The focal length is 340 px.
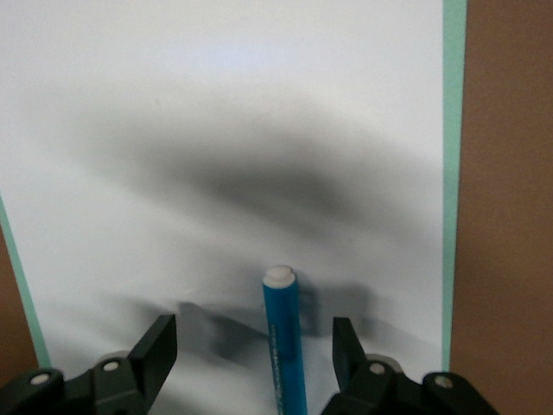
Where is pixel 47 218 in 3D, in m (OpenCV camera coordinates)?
(-0.114, 0.005, 0.163)

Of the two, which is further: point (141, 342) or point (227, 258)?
point (227, 258)

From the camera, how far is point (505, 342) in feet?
0.561

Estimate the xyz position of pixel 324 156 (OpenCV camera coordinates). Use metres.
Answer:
(0.021, -0.024, 0.152)

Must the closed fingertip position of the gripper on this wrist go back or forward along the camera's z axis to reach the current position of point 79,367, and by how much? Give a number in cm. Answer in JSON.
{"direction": "forward", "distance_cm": 1.9}

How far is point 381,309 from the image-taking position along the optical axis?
0.551ft

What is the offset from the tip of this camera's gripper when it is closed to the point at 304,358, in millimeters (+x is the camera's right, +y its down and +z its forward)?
(24, 19, 12)

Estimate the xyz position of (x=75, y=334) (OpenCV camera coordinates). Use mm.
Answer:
(-109, 67, 178)

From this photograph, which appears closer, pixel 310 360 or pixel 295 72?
pixel 295 72

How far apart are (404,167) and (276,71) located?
2.82 inches

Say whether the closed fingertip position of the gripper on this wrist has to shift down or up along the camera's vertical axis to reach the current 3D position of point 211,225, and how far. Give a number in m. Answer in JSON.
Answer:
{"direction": "up", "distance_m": 0.052}

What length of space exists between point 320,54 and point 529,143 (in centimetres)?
10.2

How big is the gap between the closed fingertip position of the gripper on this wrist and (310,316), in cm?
2.8

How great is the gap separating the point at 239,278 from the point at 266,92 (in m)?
0.089

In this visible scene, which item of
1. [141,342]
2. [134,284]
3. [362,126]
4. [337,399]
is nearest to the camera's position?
[337,399]

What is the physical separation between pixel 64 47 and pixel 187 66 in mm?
55

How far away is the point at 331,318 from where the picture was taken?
170mm

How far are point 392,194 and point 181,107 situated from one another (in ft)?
0.342

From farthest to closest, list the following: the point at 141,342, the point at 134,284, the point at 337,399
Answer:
the point at 134,284 > the point at 141,342 > the point at 337,399

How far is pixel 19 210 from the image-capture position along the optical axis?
0.163m

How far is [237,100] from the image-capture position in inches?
5.81

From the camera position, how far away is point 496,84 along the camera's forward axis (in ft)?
0.472

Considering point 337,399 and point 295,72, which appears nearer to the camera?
point 337,399

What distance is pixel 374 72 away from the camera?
14.3 cm

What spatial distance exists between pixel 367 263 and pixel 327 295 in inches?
1.00

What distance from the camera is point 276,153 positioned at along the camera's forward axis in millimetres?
152

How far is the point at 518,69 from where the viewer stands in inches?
5.60
